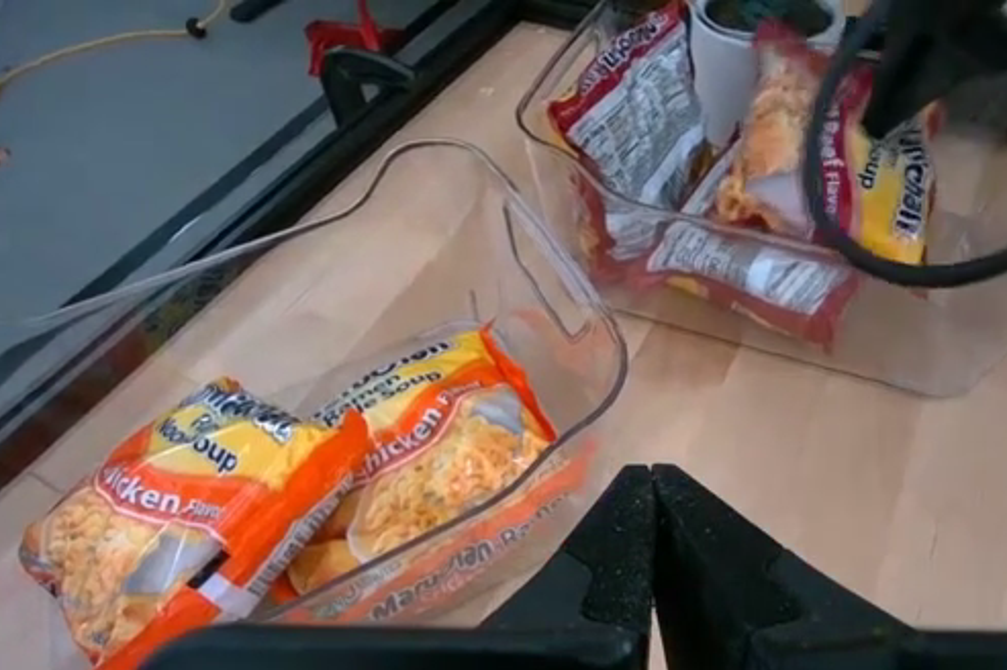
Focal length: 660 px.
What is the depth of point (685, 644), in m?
0.081
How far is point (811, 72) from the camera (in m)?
0.366
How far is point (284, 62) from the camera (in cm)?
243.1
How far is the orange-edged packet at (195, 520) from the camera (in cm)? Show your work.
Actual size ≈ 13.2 cm
Opposite edges: (61, 610), (355, 414)
Size in pixels = √((355 − 61)² + (610 − 414)²) = 353 px
Depth = focal length × actual size / size in pixels = 660 × 13.2 / 353 = 24.7 cm
